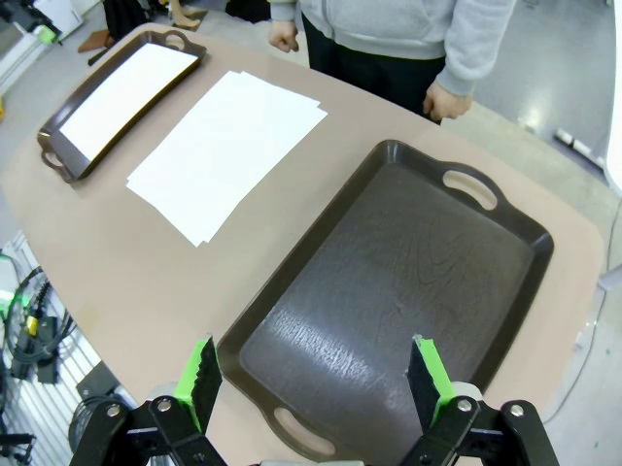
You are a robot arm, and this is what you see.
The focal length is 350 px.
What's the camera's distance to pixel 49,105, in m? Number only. 2.159
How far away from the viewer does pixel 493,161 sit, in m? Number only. 0.478
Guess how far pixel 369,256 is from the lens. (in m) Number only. 0.442
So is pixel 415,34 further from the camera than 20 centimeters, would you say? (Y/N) Y
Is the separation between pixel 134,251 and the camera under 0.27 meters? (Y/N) N
